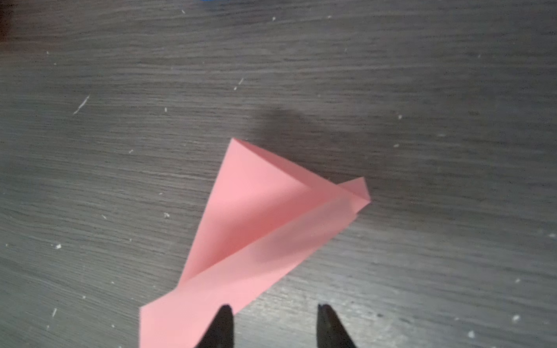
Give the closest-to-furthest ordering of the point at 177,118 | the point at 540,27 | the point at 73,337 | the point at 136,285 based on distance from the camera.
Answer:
the point at 540,27 < the point at 177,118 < the point at 136,285 < the point at 73,337

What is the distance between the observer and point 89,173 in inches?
8.26

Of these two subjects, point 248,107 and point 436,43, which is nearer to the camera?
point 436,43

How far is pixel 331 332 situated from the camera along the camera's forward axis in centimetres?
7.6

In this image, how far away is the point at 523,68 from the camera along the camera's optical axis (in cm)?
12.2

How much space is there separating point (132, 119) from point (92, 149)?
4.6cm

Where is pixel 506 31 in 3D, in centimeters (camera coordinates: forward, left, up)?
(12.3, -10.7, 6.3)

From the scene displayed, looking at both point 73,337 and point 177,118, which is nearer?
point 177,118

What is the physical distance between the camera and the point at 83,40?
20.3cm

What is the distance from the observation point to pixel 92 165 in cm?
20.9

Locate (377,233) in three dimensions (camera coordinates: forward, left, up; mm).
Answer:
(147, -54, -31)

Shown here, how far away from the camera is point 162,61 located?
0.182m

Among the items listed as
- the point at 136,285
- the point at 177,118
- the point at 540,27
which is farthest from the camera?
the point at 136,285

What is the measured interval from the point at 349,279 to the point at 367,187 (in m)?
0.051

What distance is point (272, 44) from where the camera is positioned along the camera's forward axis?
0.515ft

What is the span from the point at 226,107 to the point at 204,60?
0.033m

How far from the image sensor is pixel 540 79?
0.120 m

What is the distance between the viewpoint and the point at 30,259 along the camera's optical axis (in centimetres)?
24.0

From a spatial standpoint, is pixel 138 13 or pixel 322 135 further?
pixel 138 13

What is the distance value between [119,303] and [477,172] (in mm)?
255

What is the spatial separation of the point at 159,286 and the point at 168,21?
177mm

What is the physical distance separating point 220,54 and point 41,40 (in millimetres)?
172

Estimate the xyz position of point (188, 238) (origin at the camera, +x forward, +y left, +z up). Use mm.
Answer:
(185, 63, -42)
